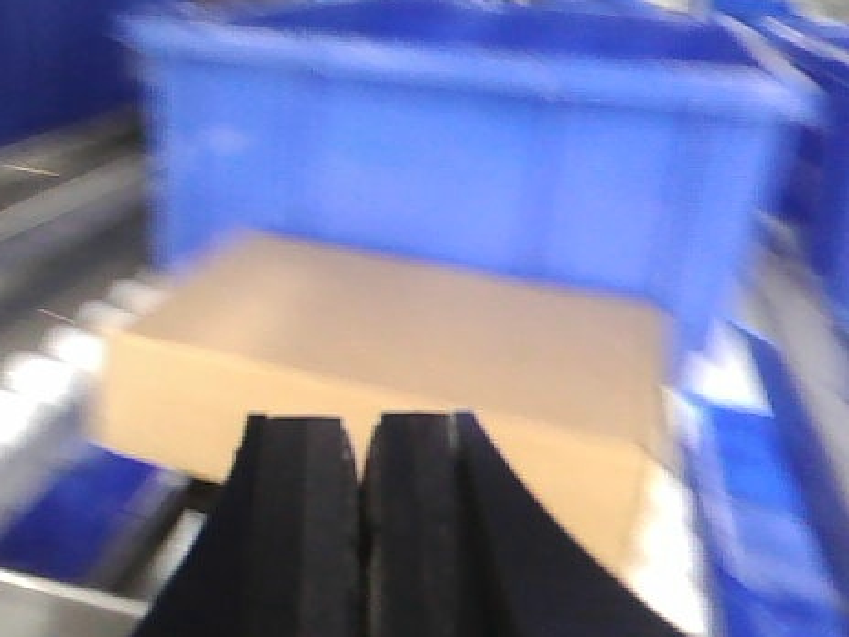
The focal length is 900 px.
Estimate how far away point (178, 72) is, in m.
0.509
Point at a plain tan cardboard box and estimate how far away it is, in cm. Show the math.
Location: (284, 326)
Endpoints: (136, 325), (657, 444)
Apparent span = sqrt((657 - 136)^2 + (444 - 325)^2) = 534 px
Actual span ≈ 20.8 cm
Distance = focal length * actual span / apparent span = 900 * 20.8 / 534 = 35.1 cm
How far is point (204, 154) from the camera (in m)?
0.524
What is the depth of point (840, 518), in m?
0.387
